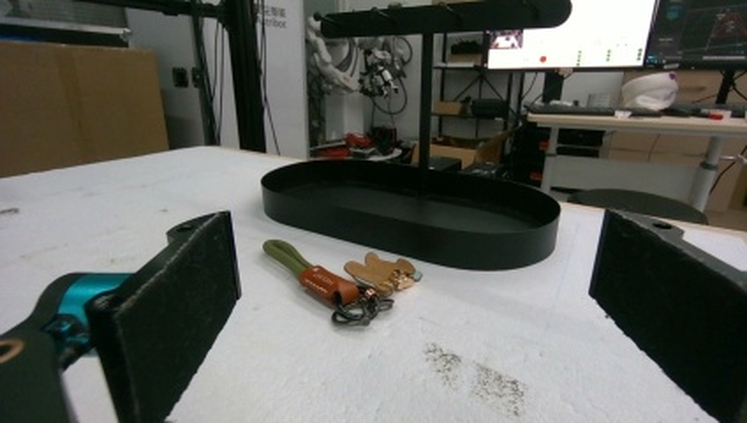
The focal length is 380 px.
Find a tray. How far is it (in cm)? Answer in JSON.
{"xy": [457, 237], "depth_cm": 27.1}
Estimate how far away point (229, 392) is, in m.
0.168
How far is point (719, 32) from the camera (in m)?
1.364
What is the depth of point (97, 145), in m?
1.811
